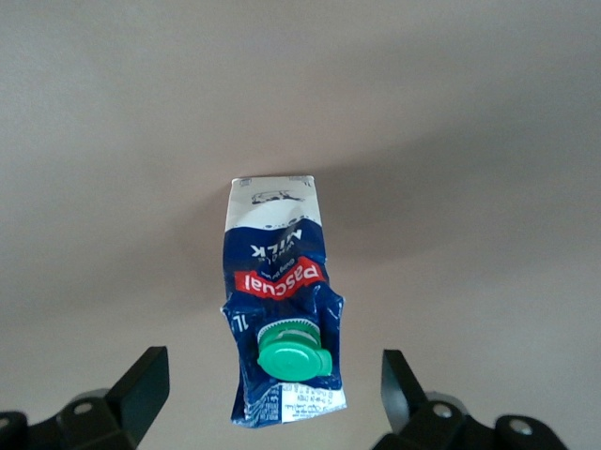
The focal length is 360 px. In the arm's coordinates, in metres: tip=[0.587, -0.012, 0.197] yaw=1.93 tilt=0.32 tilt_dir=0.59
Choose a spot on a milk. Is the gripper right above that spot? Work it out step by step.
Milk: pixel (280, 281)
Spot straight below the gripper: (278, 351)
Gap right in the image ≈ 0.002 m
Gap up in the image ≈ 0.012 m
Image right, in the arm's axes = (cos(yaw), sin(yaw)) = (cos(1.93), sin(1.93)) = (-0.352, 0.936)
Image up, in the arm's axes = (-sin(yaw), cos(yaw)) = (-0.936, -0.352)
Move = gap right × image right + gap up × image up = 0.002 × (-0.352, 0.936) + 0.012 × (-0.936, -0.352) = (-0.012, -0.002) m
Goal = tip + move = (0.587, -0.012) + (-0.012, -0.002) = (0.575, -0.014) m
Distance to move = √((-0.012)² + (-0.002)²) = 0.012 m
Lined up (within 0.02 m)? 0.012 < 0.02, so yes
